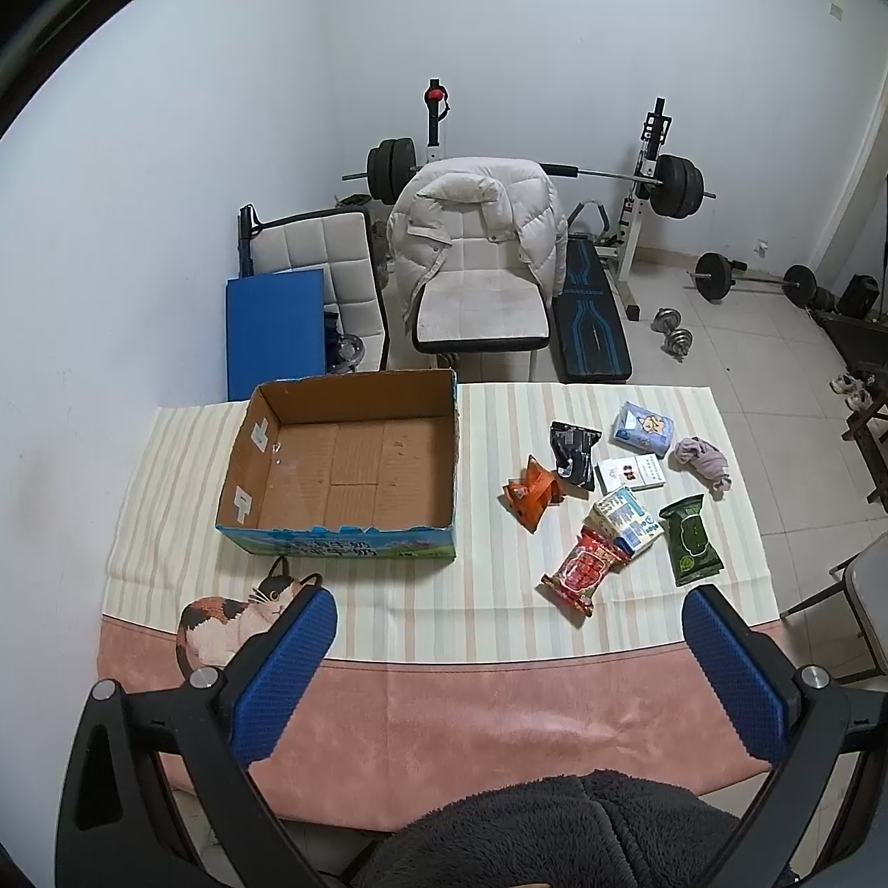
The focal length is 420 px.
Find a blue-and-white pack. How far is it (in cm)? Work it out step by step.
Pixel: (627, 520)
Endpoints: (601, 499), (643, 550)
Apparent size = √((643 − 601)² + (550 − 499)²) = 66 px
True size ≈ 9.3 cm
Depth = focal length × true size / apparent size = 420 × 9.3 / 66 = 59.2 cm
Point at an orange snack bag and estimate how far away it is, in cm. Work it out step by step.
Pixel: (531, 490)
Endpoints: (514, 515), (550, 471)
Apparent size = √((550 − 514)² + (515 − 471)²) = 57 px
True size ≈ 8.0 cm
Depth = focal length × true size / apparent size = 420 × 8.0 / 57 = 58.9 cm
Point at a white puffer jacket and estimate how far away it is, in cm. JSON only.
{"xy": [495, 213], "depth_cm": 117.1}
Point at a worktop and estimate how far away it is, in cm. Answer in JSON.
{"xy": [479, 711], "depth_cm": 44.0}
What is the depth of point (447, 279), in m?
1.330
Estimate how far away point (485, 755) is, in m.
0.411
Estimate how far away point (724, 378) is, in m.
1.781
